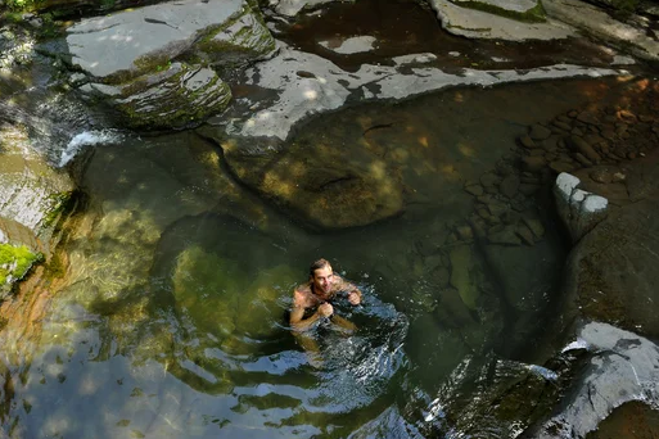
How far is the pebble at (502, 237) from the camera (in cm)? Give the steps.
Endpoints: (487, 238), (520, 239)
True size ~ 35.1 cm
Size in the image = sqrt((520 - 487)**2 + (239 - 238)**2) = 33 px
Focal length ~ 500 px
Depth = focal length * true size / size in the image = 500 * 35.1 / 33 = 531.8 cm
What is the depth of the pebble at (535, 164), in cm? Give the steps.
Endpoints: (522, 163), (547, 163)
True size ~ 30.0 cm
Size in the image = 547 - 522 = 25 px
Depth = focal length * true size / size in the image = 500 * 30.0 / 25 = 600.0 cm
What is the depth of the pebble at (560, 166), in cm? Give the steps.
Endpoints: (550, 169), (574, 165)
True size ~ 28.2 cm
Size in the image = sqrt((574 - 550)**2 + (169 - 165)**2) = 24 px
Depth = focal length * true size / size in the image = 500 * 28.2 / 24 = 587.5 cm
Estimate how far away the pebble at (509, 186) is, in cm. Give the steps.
Endpoints: (509, 174), (509, 197)
True size ~ 26.7 cm
Size in the image = 197 - 174 = 23 px
Depth = focal length * true size / size in the image = 500 * 26.7 / 23 = 580.4 cm
